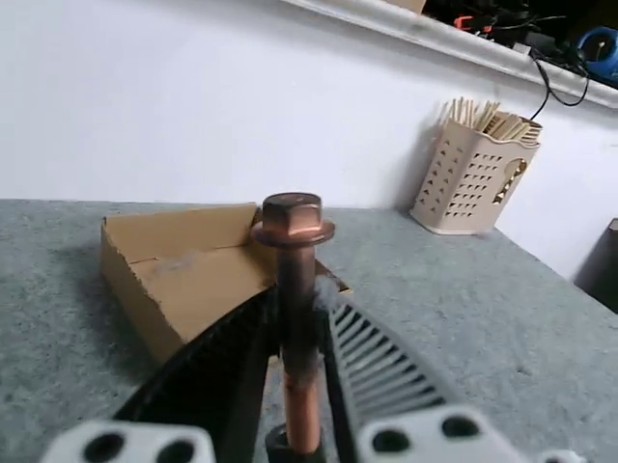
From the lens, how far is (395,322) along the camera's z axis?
44.4 cm

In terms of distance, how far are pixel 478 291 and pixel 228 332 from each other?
516 mm

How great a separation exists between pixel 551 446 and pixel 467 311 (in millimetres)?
176

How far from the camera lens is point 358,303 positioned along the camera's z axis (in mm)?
452

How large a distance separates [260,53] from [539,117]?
0.51m

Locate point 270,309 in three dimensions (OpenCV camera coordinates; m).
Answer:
(-0.011, 0.023, 0.124)

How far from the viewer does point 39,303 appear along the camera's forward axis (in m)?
0.33

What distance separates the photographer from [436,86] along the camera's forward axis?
626mm

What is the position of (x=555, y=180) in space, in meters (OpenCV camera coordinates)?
(0.479, -0.095, 0.850)

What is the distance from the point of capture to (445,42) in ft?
1.85

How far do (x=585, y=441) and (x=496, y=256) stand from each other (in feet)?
1.18

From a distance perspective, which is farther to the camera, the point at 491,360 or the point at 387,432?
the point at 491,360

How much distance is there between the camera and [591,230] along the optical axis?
102.5 centimetres

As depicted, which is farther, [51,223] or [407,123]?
[407,123]

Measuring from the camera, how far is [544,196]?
0.86 meters

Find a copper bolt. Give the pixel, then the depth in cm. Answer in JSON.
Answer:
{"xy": [292, 251], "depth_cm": 11.6}

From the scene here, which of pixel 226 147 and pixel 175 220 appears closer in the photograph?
pixel 175 220

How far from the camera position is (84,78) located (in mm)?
418
